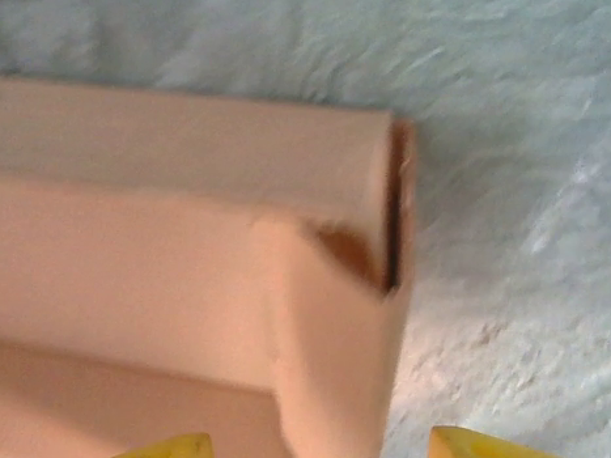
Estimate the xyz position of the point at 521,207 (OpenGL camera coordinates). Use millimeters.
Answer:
(43, 4, -102)

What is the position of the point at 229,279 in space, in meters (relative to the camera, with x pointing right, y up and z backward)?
(-0.019, -0.013, -0.131)

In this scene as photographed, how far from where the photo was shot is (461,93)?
9.1 centimetres

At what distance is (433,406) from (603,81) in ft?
0.34

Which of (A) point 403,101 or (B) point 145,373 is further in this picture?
(B) point 145,373

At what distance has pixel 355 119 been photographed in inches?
3.62

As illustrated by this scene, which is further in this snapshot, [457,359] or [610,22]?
[457,359]

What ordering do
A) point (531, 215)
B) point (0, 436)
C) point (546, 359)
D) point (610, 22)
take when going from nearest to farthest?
point (610, 22)
point (531, 215)
point (546, 359)
point (0, 436)

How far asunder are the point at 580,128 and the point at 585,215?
19mm

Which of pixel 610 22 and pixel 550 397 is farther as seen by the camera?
pixel 550 397

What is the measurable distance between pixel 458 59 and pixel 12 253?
0.13m

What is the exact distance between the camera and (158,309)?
146 millimetres

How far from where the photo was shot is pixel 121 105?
0.10 m

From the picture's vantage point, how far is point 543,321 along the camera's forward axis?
0.12m

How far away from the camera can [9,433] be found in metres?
0.16

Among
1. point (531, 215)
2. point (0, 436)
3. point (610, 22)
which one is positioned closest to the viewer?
point (610, 22)

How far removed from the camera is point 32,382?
0.17 metres

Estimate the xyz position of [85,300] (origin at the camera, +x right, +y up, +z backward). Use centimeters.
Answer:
(-6.5, -2.1, -15.0)

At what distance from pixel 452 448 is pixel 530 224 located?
49 mm

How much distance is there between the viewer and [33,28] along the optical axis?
10.2 centimetres

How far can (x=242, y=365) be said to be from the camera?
0.511 feet

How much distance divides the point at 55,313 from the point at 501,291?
5.13 inches
